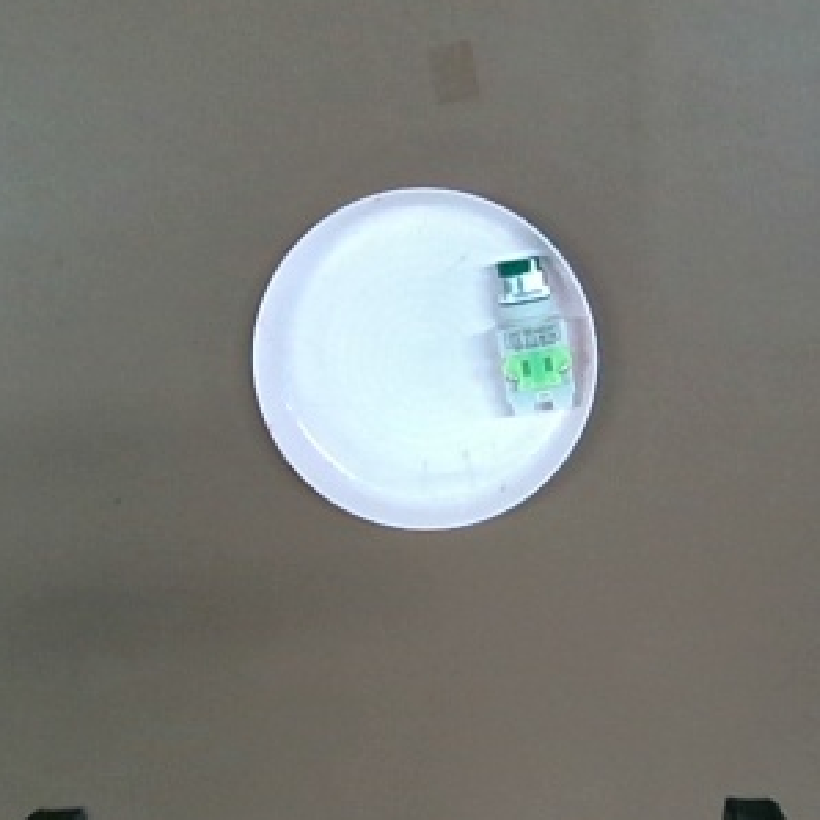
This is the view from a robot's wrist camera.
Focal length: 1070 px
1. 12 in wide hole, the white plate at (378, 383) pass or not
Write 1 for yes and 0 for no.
1
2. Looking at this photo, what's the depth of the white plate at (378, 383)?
0.590 m.
